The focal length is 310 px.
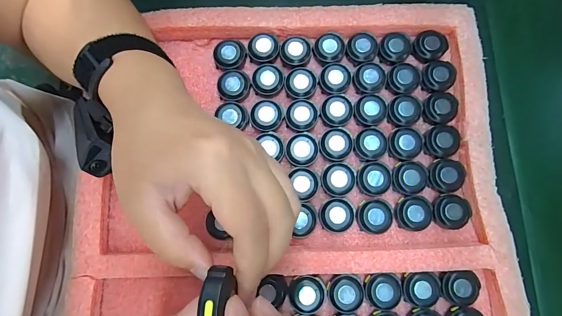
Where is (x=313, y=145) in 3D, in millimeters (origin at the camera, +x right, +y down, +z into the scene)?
(28, -11, 273)

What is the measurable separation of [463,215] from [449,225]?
0.014 m

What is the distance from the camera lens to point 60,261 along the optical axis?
29.6 cm

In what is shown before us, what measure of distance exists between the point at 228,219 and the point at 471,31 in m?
0.291

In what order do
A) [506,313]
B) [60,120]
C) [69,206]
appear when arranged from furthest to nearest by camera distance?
[60,120], [69,206], [506,313]

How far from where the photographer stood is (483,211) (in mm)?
260

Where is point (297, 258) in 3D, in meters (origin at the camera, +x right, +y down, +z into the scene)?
(0.013, 0.082, 0.255)

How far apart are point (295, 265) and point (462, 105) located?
20.4 centimetres

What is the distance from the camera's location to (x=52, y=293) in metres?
0.294

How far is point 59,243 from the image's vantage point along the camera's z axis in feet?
0.968

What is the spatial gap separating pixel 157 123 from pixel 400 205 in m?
0.205

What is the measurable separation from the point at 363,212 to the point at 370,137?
0.065 metres

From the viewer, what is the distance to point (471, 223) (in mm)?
271

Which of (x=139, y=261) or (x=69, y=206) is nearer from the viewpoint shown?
(x=139, y=261)

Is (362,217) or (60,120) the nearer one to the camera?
(362,217)

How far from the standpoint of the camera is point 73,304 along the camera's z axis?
9.73 inches

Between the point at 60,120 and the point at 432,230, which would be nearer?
the point at 432,230

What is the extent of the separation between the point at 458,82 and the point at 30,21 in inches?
14.13

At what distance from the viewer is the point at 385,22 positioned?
289mm

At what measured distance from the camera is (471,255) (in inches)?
9.98

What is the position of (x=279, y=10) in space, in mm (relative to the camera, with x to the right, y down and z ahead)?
(-1, -139, 293)

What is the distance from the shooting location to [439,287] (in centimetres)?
25.4

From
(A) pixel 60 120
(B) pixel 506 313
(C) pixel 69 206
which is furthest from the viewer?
(A) pixel 60 120
